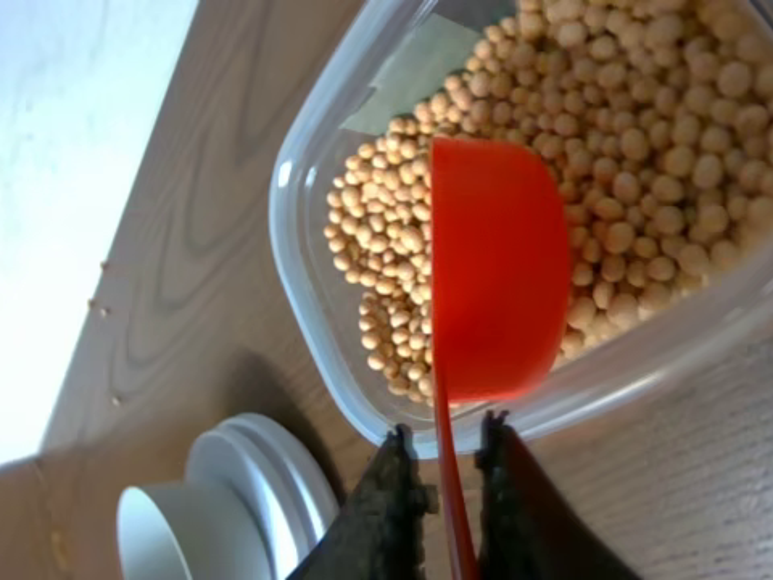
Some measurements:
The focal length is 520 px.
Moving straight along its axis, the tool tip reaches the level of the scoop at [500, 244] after 3.3 cm.
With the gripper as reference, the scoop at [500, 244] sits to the right.
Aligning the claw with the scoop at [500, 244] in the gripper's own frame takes 1.4 cm right and 3.3 cm up.
